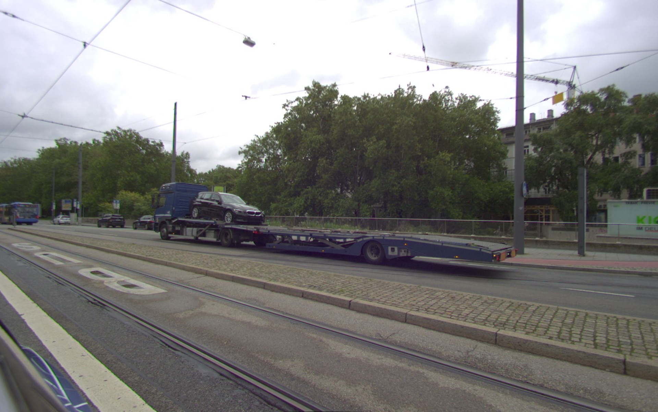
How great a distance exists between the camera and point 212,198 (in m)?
17.2

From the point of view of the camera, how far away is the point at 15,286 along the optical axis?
673cm

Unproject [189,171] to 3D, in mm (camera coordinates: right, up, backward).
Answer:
(-30476, 7231, -77384)

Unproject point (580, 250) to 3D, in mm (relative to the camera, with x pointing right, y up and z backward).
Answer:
(11576, -1992, -15416)

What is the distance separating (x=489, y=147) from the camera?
48.6 meters

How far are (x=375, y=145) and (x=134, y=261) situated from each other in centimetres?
3785

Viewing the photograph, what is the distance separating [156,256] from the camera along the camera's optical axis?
10487mm

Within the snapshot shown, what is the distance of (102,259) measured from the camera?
1093 cm

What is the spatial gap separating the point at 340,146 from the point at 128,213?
109 feet

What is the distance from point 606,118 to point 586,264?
39.6 metres

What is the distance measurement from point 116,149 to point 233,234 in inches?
2584

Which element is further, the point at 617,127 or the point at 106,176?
the point at 106,176

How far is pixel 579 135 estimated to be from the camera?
40.8 metres

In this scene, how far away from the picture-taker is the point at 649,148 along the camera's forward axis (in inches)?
1601

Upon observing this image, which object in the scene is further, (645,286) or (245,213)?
(245,213)

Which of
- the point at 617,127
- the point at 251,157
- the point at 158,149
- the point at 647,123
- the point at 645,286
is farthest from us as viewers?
the point at 158,149

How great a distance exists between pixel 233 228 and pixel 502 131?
6353 centimetres

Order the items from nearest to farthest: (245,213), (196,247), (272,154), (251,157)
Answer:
(245,213) < (196,247) < (251,157) < (272,154)

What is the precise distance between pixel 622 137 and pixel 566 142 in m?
8.70

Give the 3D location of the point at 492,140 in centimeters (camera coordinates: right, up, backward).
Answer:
(2501, 928, -5055)

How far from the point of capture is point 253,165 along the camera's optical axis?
61435 mm

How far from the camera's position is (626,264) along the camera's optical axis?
1063 cm
